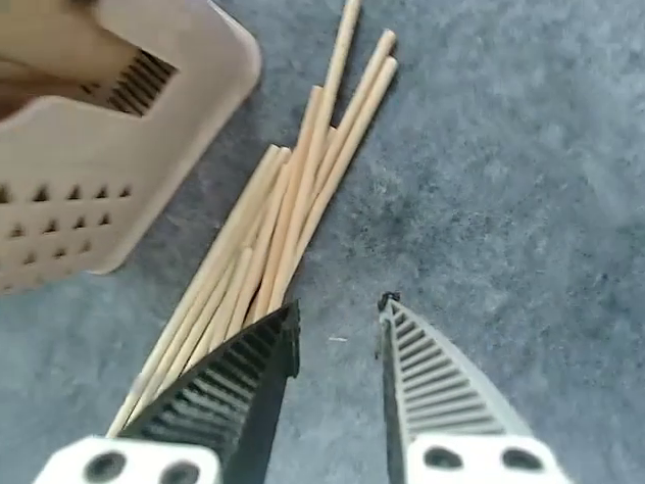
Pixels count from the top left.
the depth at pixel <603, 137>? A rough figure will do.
Depth: 19cm.
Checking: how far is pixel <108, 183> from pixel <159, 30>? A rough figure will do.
About 7cm, straight-line.
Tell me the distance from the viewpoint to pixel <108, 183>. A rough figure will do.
Estimated at 18cm.
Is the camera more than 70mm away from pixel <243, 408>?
yes
